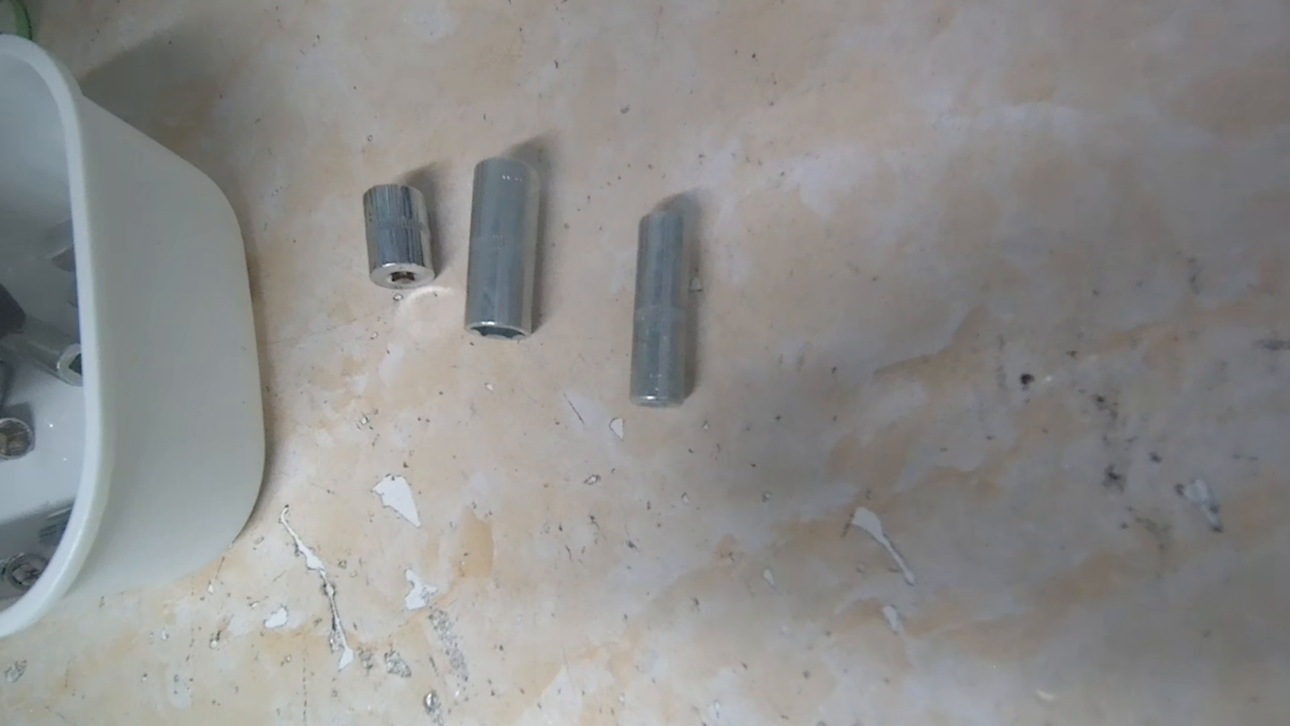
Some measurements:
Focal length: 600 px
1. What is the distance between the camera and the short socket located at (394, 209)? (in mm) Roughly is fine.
185 mm
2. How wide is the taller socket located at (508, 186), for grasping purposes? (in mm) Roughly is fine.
19 mm
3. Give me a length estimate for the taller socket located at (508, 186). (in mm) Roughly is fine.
48 mm
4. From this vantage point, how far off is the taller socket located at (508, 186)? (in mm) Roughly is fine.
173 mm
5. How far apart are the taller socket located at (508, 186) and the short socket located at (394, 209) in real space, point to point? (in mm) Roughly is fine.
38 mm
